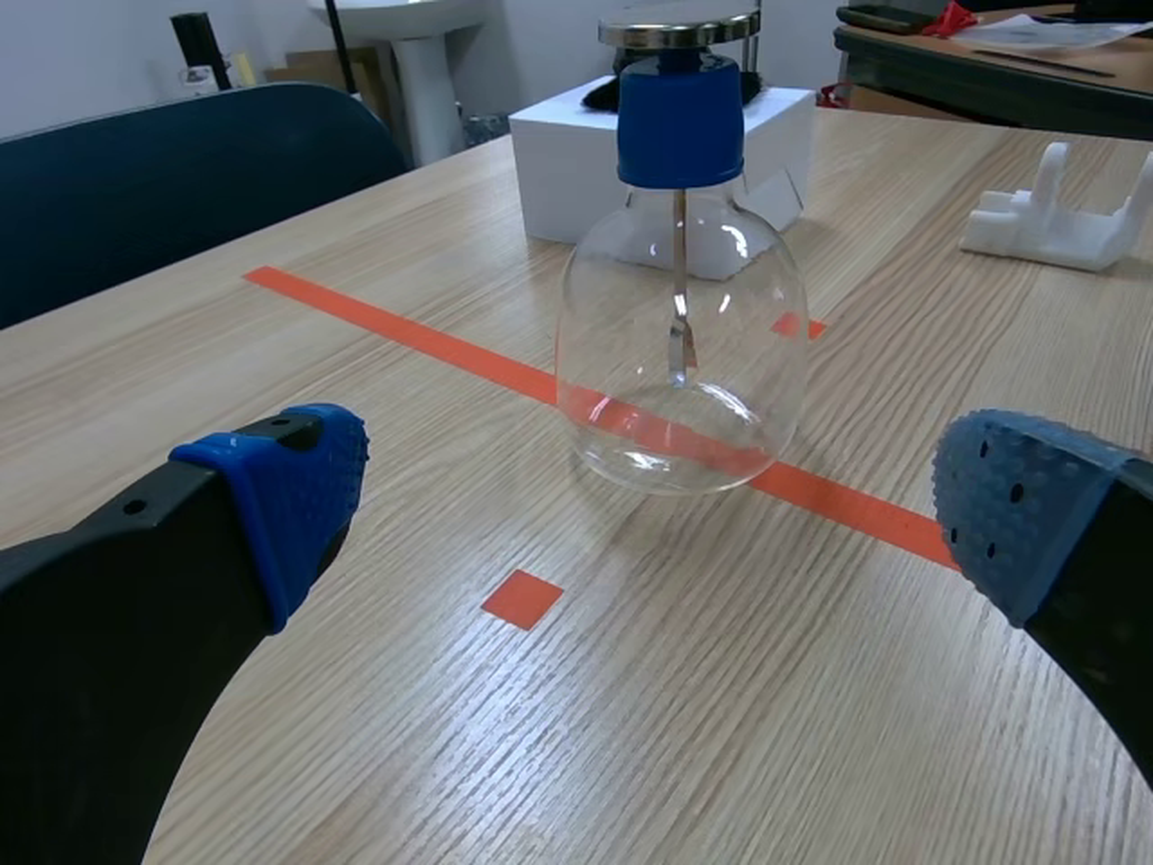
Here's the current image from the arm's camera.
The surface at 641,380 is 59 millimetres above the table.
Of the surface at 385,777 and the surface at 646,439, the surface at 385,777 is lower.
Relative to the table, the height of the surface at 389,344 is 0 millimetres.
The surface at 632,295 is 84 millimetres above the table.
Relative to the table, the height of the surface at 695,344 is 71 millimetres.
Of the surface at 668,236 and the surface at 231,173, the surface at 231,173 is lower.
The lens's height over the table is 185 millimetres.
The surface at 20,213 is 40 millimetres above the table.
